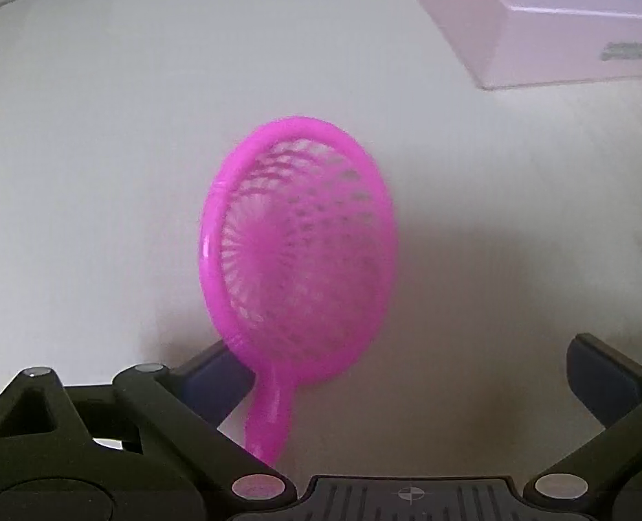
So how far away from us is point (51, 234) in this picture?
Answer:
Somewhere near 19.4 centimeters.
Is distance camera to point (267, 400) smaller than 20 centimeters? Reply YES or NO.
Answer:
YES.
Tell me if point (498, 399) is farther away than point (130, 516). Reply YES or NO.
Answer:
YES.
Range to point (431, 386)?
Answer:
16.9 centimeters or so.
Please tell me the depth of point (558, 429) as seen from the camera.
Answer:
15.9 centimeters.
What's the distance from my viewpoint to point (164, 338)?
Answer:
The depth is 17.5 centimeters.
